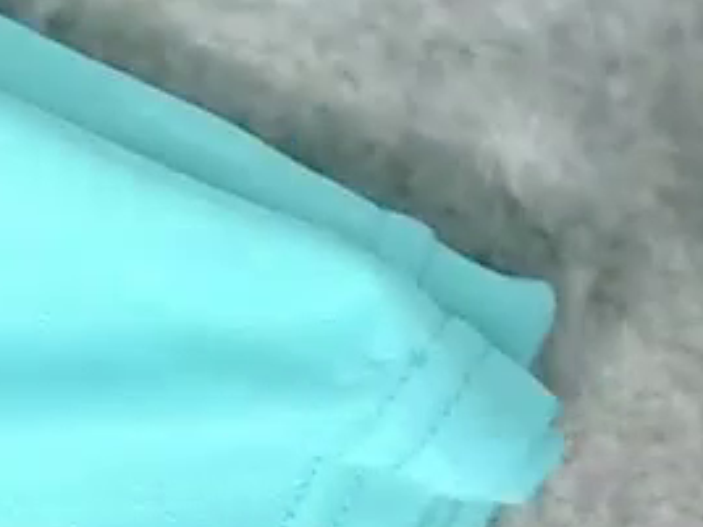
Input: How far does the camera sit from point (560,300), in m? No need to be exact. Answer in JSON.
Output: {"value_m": 0.18}
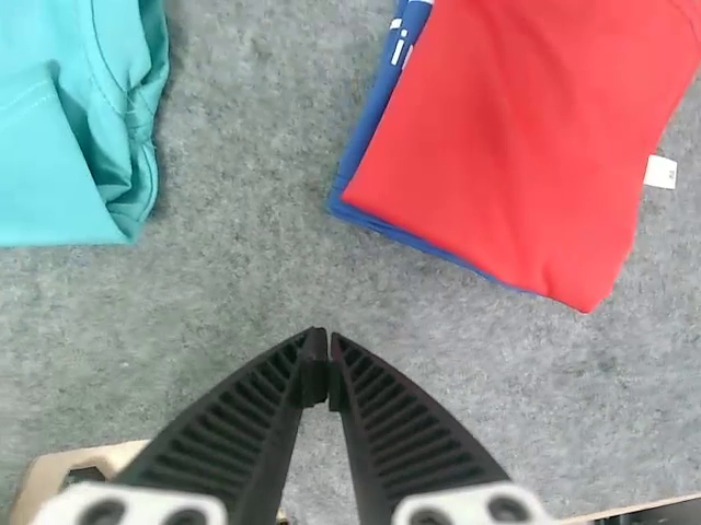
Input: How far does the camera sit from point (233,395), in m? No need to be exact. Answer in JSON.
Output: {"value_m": 0.10}
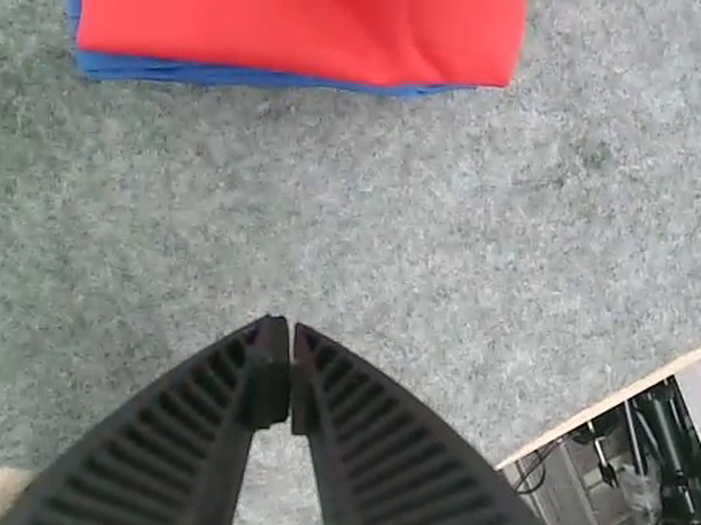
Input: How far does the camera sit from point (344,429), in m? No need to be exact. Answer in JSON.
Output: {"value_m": 0.10}
